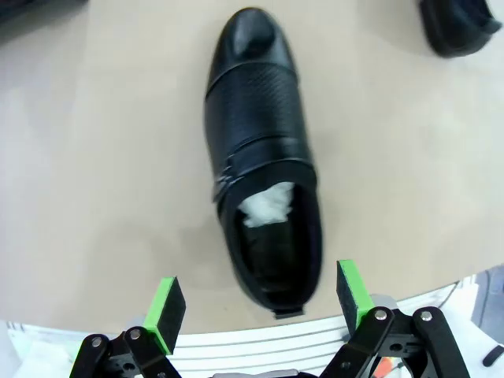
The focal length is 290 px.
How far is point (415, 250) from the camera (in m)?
0.311
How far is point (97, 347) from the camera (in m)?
0.083
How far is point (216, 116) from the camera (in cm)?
23.0
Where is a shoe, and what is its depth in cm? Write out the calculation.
Location: (264, 190)
Edge pixels: (213, 169), (311, 157)
Size in the image = sqrt((311 - 213)^2 + (169 - 157)^2) = 99 px
Physical size ≈ 7.8 cm
Depth = focal length * physical size / size in the image = 290 * 7.8 / 99 = 22.8 cm
